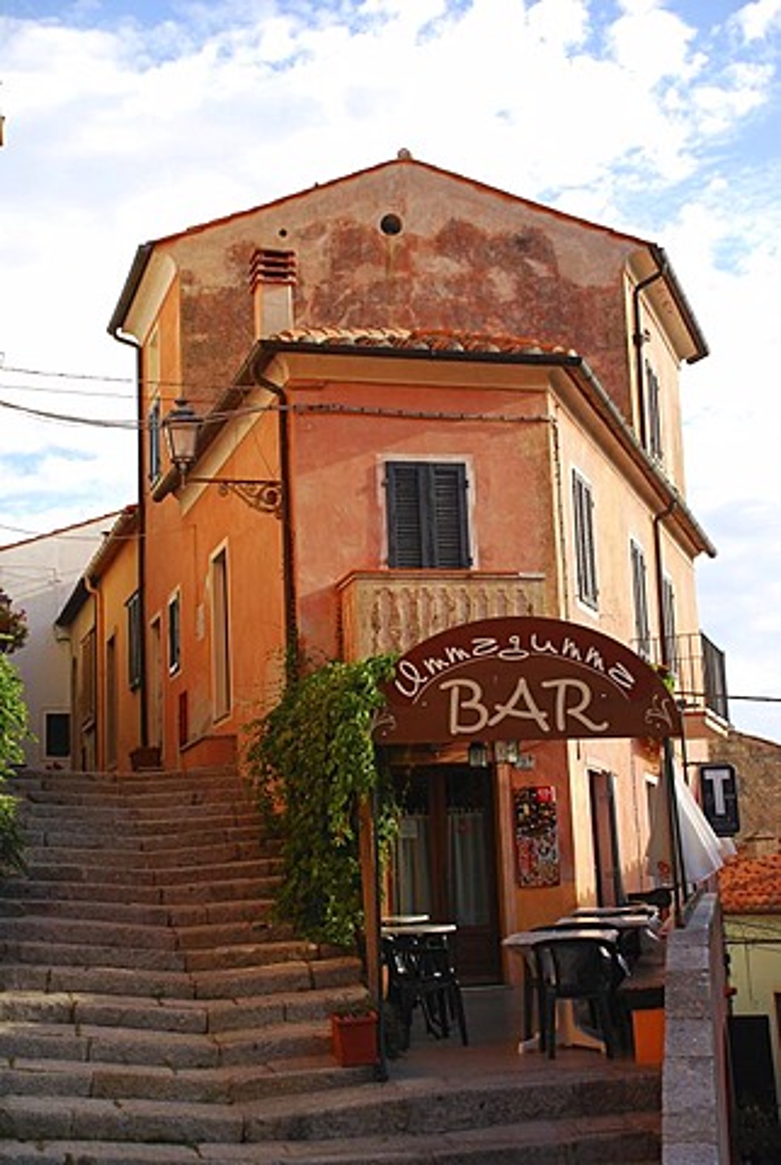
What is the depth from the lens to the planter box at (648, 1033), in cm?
1118.4
